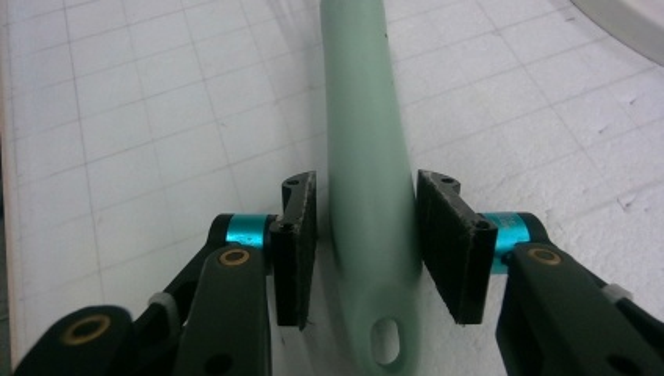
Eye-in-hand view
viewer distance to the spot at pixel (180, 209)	11 centimeters.
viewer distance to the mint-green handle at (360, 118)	9 centimeters.
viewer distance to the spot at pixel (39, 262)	11 centimeters.
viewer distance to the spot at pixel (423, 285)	10 centimeters.
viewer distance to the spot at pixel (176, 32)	14 centimeters.
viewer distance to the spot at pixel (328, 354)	10 centimeters.
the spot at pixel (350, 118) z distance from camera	9 centimeters.
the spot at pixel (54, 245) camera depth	11 centimeters.
